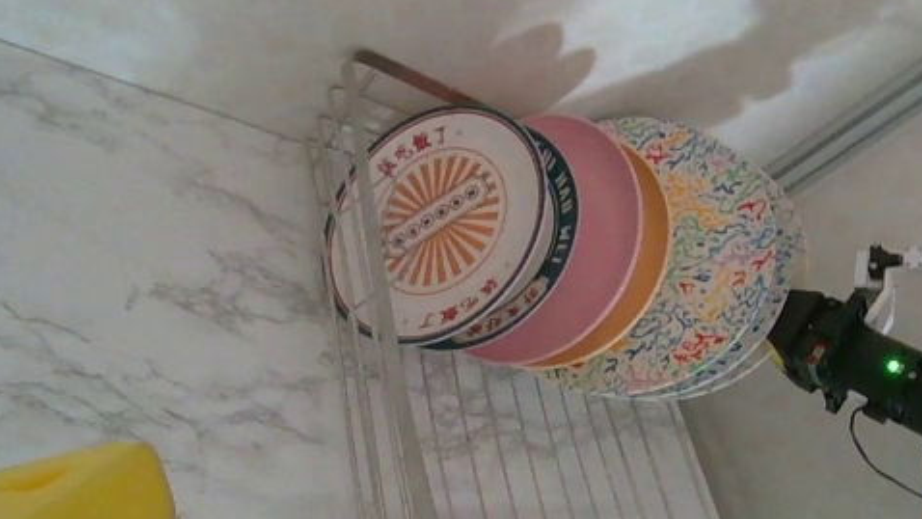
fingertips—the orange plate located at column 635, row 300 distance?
17.6 in
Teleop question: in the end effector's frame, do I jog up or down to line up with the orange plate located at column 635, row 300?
down
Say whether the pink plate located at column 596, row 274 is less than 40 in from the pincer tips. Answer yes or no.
yes
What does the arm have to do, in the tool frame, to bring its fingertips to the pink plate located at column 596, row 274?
right by 1.2 in / down by 7.6 in / forward by 14.7 in
